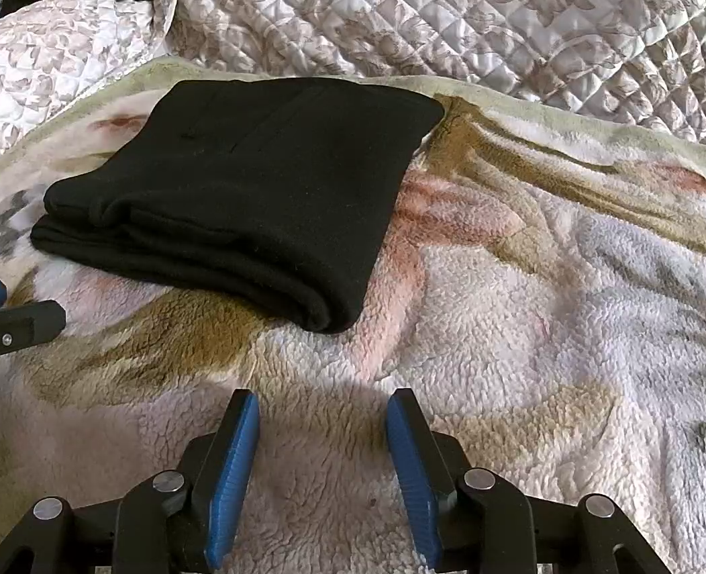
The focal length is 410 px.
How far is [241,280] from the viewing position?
0.464ft

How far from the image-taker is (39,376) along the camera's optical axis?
0.413 ft

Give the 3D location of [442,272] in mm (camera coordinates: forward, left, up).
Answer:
(166, -37, 6)

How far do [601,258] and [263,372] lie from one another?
0.157 metres

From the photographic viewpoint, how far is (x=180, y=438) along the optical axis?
0.109 m

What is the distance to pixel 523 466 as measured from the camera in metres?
0.102

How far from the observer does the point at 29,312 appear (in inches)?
5.18

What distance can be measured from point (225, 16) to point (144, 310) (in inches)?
17.91

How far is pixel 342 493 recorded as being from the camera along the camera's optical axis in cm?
10.0

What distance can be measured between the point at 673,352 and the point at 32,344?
0.855 feet

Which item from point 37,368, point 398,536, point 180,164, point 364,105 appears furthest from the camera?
point 364,105

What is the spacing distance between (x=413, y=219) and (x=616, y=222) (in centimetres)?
11.7

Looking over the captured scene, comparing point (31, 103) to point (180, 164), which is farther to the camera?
point (31, 103)

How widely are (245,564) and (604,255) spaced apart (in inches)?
7.47

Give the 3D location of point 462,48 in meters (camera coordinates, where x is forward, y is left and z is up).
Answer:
(0.373, -0.119, 0.251)

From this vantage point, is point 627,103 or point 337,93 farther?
point 627,103

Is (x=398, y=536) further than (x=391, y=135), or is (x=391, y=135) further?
(x=391, y=135)

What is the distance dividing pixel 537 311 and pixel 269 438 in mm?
108

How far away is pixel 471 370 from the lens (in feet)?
0.425

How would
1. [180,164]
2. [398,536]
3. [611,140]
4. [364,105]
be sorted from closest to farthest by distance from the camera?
1. [398,536]
2. [180,164]
3. [364,105]
4. [611,140]

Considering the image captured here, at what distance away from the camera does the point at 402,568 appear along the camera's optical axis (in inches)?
3.27

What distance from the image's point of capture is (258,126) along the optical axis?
0.191 metres

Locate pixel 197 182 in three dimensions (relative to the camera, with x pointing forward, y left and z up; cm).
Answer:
(15.2, 6.1, 4.2)
